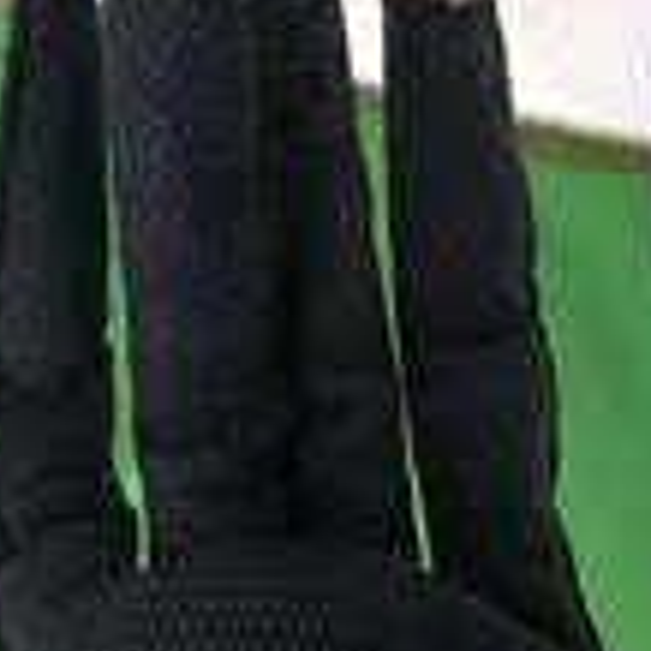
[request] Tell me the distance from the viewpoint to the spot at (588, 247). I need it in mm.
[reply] 1132 mm
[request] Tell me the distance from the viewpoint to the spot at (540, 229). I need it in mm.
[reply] 1152 mm
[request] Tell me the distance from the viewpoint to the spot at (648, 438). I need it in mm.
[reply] 1114 mm
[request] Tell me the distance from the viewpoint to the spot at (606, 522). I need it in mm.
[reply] 1127 mm
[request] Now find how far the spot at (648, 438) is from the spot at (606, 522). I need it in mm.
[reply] 101 mm
